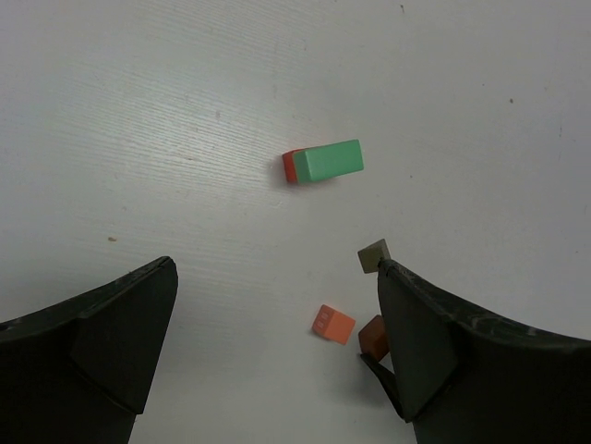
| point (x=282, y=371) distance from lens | 39.4 centimetres |
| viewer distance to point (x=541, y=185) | 52.7 centimetres |
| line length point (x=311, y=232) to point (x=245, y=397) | 18.8 centimetres |
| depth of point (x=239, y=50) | 35.7 centimetres |
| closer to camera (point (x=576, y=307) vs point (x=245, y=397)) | Point (x=245, y=397) |
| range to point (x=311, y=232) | 39.7 centimetres |
